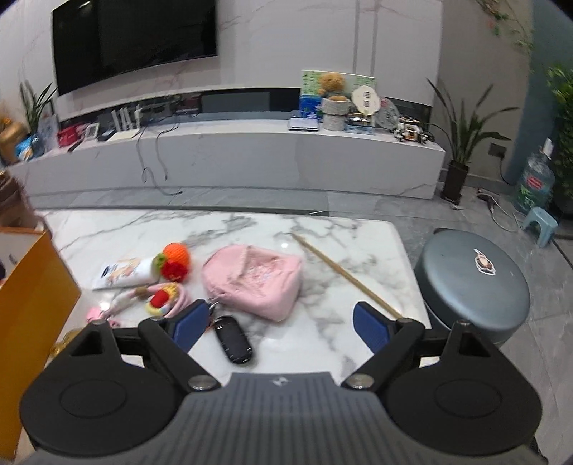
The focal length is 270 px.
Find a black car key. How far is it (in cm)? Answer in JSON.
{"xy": [232, 338], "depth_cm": 26.7}
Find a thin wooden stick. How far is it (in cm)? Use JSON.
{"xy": [343, 273], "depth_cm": 35.9}
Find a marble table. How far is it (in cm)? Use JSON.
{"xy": [340, 322], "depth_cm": 30.1}
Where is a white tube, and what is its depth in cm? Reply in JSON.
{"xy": [123, 273], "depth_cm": 32.4}
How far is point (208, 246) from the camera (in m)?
0.405
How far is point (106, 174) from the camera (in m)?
1.356
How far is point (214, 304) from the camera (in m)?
0.302
